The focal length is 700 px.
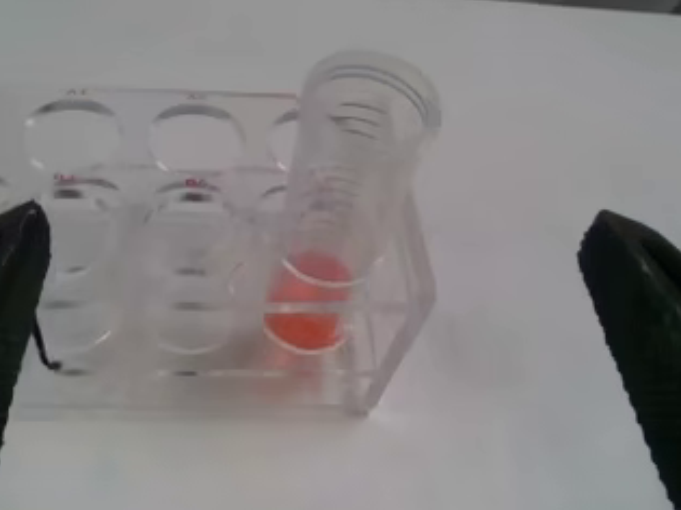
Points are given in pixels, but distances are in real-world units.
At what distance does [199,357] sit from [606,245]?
147 mm

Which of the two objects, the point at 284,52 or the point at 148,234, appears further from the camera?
the point at 284,52

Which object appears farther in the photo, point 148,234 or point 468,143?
point 468,143

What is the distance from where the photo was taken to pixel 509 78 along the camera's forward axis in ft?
1.182

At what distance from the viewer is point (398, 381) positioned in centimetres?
24.8

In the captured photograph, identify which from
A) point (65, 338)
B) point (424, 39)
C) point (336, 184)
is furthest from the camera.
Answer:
point (424, 39)

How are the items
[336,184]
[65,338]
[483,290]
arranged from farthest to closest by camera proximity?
1. [483,290]
2. [65,338]
3. [336,184]

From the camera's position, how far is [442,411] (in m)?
0.244

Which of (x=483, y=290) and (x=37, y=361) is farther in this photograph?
(x=483, y=290)

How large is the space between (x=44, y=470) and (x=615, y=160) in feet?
0.911

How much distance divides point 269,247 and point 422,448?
3.48 inches

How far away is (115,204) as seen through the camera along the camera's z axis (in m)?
0.193

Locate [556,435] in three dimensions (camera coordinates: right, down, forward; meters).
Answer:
(0.072, 0.061, 0.249)

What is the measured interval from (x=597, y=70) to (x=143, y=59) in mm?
232

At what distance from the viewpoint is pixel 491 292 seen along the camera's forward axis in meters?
0.279

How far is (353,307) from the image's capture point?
0.197 meters

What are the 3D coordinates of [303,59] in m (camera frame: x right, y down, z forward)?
(-0.019, -0.095, 0.338)

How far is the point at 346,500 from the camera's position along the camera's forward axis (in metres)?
0.219

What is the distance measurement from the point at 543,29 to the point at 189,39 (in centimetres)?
19.2

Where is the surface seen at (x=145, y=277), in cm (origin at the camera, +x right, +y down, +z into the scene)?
(-5.4, 0.6, 18.9)

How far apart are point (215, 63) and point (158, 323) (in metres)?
0.156

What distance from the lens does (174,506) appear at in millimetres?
205

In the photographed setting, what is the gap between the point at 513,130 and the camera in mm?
339
